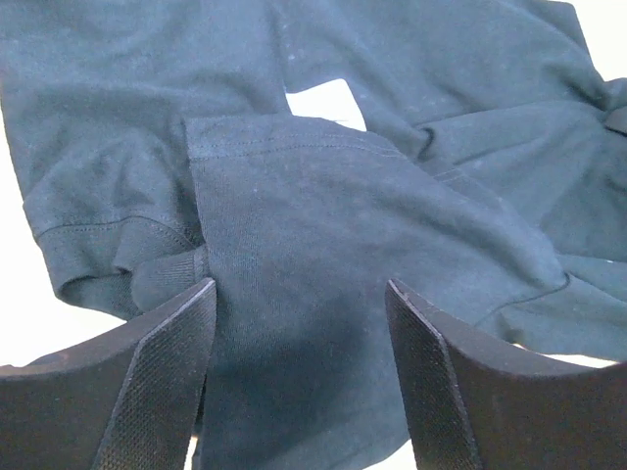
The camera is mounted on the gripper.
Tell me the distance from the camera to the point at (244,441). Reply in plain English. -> I'd say 5.7 in.
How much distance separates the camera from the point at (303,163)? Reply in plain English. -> Roughly 6.6 in.
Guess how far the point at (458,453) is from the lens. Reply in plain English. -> Around 2.8 in.
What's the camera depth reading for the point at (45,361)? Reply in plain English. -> Close to 2.9 in.
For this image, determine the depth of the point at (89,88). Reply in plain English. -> The point at (89,88) sits about 7.1 in away.
